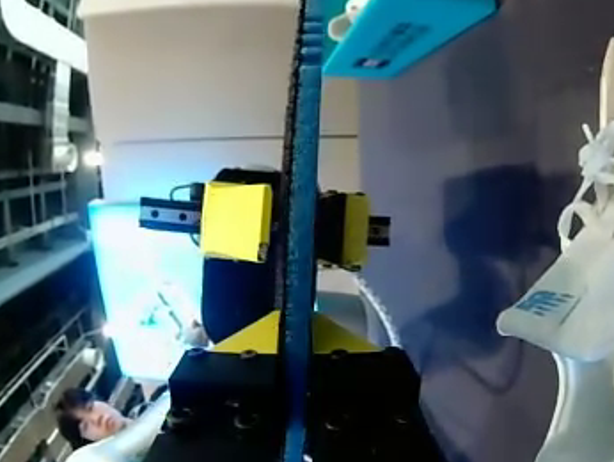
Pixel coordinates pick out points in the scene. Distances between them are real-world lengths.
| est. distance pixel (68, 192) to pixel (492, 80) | 7.66 m |
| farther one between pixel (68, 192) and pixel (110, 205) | pixel (68, 192) |
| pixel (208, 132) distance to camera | 1.84 m |
